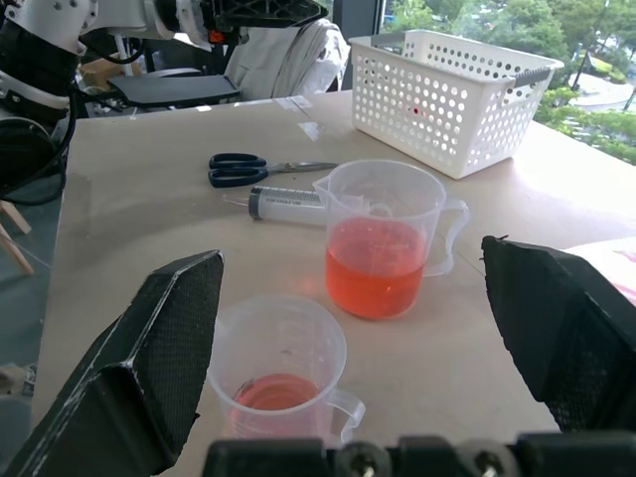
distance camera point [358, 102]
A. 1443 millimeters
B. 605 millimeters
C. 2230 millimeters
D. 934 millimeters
B
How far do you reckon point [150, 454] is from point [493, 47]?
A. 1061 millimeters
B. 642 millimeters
B
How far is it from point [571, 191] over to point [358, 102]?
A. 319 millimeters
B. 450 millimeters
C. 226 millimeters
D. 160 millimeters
A
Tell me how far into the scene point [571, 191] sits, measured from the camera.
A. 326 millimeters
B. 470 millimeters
B
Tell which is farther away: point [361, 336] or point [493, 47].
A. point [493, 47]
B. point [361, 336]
A
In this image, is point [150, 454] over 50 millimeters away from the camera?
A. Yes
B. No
A
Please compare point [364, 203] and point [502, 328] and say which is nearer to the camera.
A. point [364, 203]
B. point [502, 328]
B
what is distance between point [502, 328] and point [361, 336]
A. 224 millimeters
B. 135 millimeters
A
